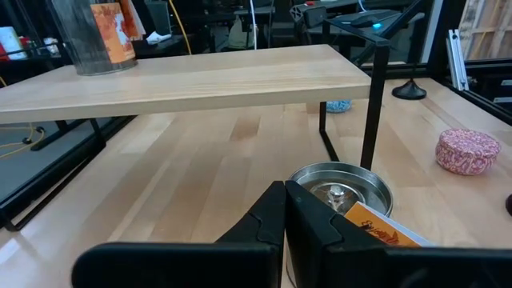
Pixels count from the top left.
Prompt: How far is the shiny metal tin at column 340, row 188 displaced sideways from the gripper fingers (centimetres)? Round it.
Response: Right by 5 cm.

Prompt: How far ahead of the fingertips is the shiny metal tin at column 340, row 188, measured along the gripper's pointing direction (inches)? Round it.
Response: 3 in.

